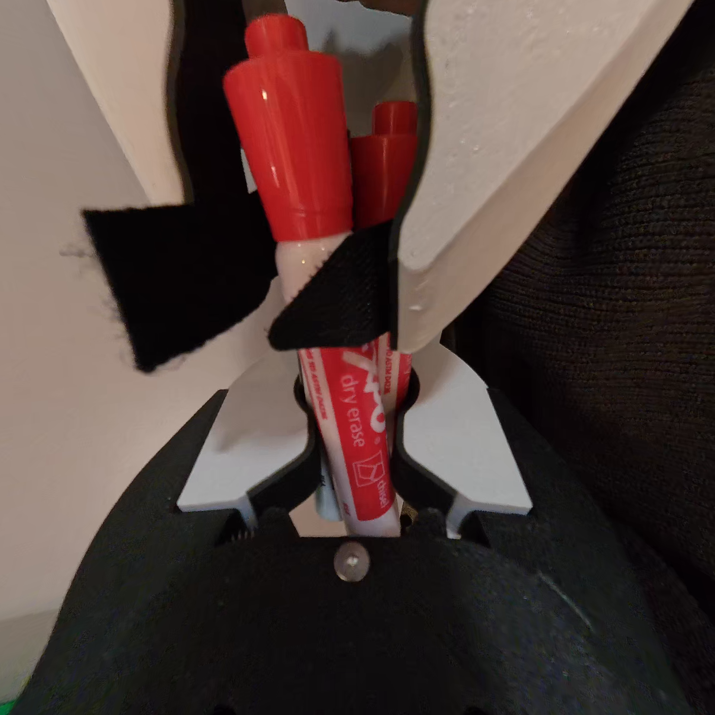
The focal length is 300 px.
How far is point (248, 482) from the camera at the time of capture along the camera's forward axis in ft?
0.218

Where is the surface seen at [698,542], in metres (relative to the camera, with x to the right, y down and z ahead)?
(0.198, 0.107, 0.174)

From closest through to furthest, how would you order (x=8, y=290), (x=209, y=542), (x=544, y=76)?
(x=544, y=76), (x=209, y=542), (x=8, y=290)

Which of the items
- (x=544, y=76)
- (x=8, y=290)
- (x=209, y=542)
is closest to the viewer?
(x=544, y=76)

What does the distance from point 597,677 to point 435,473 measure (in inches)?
1.41

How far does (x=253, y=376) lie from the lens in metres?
0.099

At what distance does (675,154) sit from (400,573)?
0.222m

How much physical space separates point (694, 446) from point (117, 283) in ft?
0.881

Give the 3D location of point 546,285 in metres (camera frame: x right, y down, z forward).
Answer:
(0.117, -0.045, 0.185)

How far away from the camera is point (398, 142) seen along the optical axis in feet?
0.186

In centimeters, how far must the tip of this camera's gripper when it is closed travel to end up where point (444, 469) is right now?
8.5

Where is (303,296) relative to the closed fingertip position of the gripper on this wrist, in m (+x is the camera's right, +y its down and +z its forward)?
(-0.008, -0.001, -0.094)

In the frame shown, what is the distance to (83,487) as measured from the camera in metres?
0.172

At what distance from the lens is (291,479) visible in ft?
0.229

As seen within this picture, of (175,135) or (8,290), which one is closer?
(175,135)

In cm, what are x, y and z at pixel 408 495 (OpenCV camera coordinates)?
(1.3, 3.4, 7.4)

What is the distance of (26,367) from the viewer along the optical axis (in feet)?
0.474

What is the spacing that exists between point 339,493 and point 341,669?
4.9 cm

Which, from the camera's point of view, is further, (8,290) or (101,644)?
(8,290)

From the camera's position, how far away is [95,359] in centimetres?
15.1

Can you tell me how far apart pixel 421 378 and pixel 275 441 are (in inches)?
1.95

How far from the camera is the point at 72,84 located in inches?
4.55

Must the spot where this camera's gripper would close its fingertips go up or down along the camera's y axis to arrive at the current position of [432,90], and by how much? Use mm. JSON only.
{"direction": "up", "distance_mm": 22}

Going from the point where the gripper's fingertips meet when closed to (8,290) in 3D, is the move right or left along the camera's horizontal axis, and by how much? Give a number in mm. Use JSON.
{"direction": "left", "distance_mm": 153}

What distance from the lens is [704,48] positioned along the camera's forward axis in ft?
0.471

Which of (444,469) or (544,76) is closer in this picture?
(544,76)

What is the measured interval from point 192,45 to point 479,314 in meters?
0.213
